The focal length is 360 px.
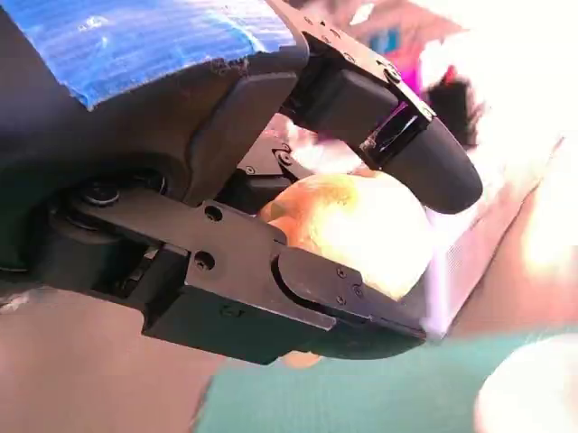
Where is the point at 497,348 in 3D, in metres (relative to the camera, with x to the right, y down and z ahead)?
(0.248, 0.154, 0.416)

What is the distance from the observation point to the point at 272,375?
1.423 ft

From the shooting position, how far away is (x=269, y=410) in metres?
0.378

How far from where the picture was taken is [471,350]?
419mm

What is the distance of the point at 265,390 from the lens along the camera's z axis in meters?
0.411

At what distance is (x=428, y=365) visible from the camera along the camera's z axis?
40.7cm

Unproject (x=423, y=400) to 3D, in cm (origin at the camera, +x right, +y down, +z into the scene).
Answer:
(13.8, 18.5, 35.8)

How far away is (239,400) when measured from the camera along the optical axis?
0.399 metres

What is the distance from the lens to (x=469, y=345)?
1.414ft

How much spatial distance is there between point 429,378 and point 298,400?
0.146 m

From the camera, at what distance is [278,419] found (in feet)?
1.197

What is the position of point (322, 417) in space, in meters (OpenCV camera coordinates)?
(0.036, 0.203, 0.359)

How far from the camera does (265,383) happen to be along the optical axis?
42.1 cm
